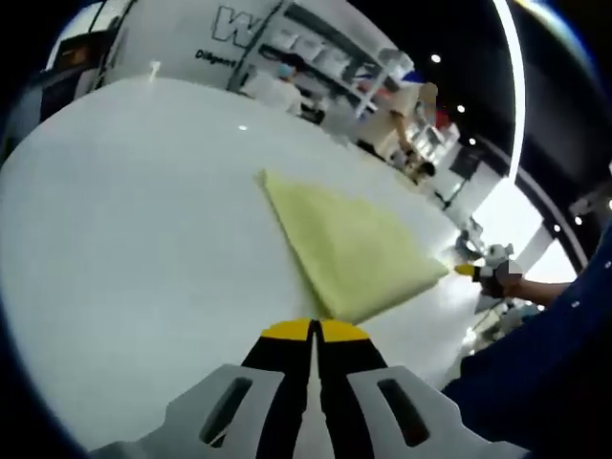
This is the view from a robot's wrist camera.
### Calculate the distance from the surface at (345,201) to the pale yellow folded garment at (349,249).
5.7 in

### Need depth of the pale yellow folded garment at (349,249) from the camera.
10.2 in

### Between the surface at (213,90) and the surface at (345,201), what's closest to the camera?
the surface at (345,201)

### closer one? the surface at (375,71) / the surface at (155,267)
the surface at (155,267)

